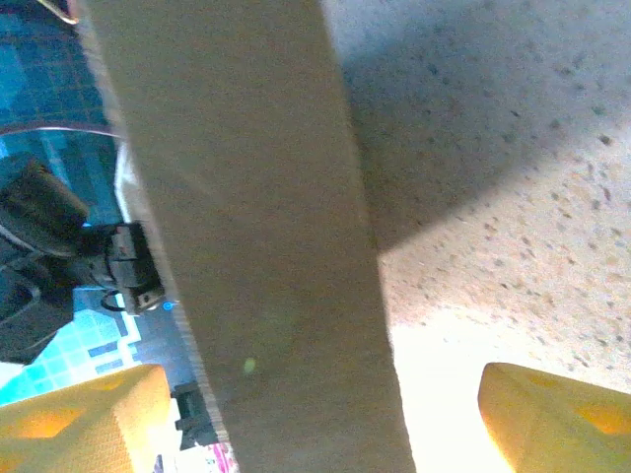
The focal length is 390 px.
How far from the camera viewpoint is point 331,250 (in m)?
0.076

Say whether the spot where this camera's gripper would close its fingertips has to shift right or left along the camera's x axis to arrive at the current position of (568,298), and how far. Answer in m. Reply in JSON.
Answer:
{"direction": "right", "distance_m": 0.073}

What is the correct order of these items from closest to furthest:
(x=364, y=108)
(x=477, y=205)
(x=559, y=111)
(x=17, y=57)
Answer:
(x=559, y=111)
(x=477, y=205)
(x=364, y=108)
(x=17, y=57)

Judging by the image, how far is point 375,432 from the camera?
0.284ft

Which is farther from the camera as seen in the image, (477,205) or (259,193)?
(477,205)

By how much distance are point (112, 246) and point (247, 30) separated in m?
0.254

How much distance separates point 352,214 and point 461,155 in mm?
81

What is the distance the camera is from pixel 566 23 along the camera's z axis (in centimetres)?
9.5

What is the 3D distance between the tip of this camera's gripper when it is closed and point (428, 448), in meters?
0.158

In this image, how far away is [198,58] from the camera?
0.065 m

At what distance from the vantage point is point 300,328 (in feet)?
0.258

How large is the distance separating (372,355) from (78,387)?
60 millimetres

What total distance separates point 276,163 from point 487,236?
95 millimetres

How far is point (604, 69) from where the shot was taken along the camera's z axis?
90mm

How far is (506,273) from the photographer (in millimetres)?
133

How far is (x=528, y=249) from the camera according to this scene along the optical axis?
0.122 metres

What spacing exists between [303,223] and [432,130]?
3.75 inches

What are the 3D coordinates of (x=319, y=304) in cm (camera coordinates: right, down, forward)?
(0.1, 1.3, 7.8)

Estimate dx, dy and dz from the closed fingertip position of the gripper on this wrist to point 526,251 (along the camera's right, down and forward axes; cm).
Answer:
(6.6, -3.1, 3.0)

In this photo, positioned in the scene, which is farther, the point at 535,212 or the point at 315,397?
the point at 535,212

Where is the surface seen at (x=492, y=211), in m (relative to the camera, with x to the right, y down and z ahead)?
(0.060, -0.010, 0.131)

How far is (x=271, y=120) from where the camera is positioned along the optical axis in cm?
6.9

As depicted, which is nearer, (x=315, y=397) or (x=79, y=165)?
(x=315, y=397)

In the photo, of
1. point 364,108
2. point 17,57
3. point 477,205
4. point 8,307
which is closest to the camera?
point 477,205

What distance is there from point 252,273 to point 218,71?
0.121 ft

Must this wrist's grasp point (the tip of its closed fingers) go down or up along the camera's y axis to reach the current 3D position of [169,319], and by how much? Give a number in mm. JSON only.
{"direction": "down", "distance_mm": 137}

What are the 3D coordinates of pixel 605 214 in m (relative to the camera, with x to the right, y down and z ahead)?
(0.074, -0.007, 0.098)
